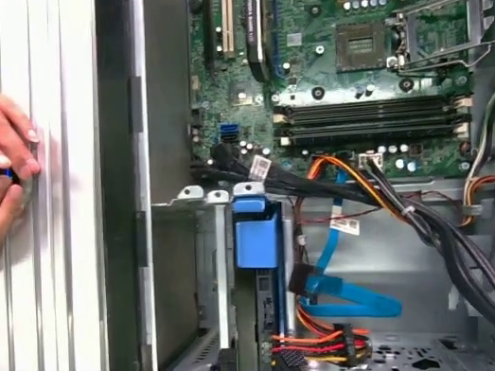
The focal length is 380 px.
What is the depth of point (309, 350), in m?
0.209
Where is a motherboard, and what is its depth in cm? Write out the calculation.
Location: (356, 76)
Opposite edges: (191, 84), (472, 84)
Span in the image = 472 - 191 = 281 px
Physical span ≈ 24.8 cm
Distance = focal length × physical span / span in the image = 380 × 24.8 / 281 = 33.5 cm
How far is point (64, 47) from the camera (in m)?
0.419
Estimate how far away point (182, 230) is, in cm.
34.0
